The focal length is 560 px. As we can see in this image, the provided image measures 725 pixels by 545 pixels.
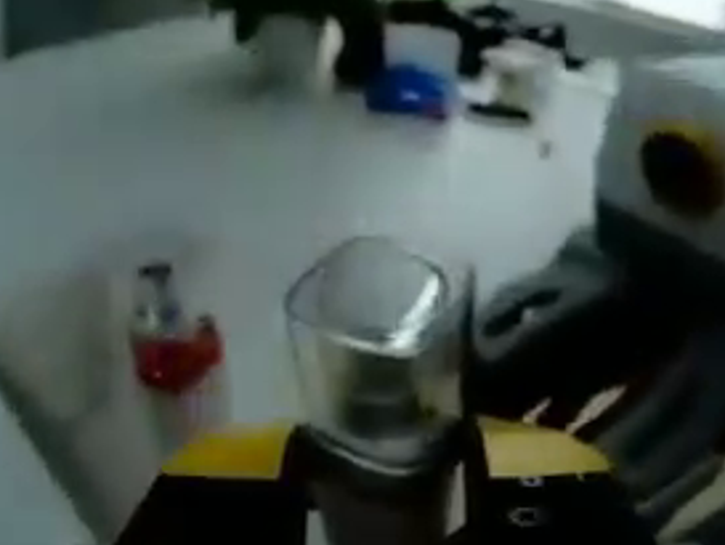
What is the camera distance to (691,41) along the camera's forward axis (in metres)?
1.77

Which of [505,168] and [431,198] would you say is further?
[505,168]

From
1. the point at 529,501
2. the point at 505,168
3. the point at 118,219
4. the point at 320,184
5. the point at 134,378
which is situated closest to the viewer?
the point at 529,501

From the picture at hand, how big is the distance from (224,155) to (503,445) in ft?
2.05

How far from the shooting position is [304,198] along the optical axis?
0.60m

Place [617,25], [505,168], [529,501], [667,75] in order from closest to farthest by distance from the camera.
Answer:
[529,501] < [667,75] < [505,168] < [617,25]

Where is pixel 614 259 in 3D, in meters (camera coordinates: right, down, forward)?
(0.083, -0.002, 0.174)

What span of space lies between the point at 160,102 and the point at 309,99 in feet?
0.79

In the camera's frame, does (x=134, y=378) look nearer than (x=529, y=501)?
No

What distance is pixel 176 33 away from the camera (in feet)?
3.99

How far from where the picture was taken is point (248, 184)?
0.61 meters

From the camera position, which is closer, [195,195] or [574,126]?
[195,195]

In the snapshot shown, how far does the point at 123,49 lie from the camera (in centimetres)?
106.8

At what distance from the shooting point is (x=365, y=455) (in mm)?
101

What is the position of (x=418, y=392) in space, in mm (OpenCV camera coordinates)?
(9, 20, 95)

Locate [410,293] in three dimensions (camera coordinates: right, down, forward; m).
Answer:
(0.008, 0.004, 0.096)

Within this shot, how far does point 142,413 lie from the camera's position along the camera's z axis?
0.19 metres

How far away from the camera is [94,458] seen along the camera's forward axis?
16.4cm

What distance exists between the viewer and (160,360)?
0.661ft

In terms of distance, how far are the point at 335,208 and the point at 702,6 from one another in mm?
1970

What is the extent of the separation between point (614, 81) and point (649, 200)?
1388 mm

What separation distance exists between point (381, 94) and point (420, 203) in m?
0.31

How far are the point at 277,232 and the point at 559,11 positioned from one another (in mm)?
1890
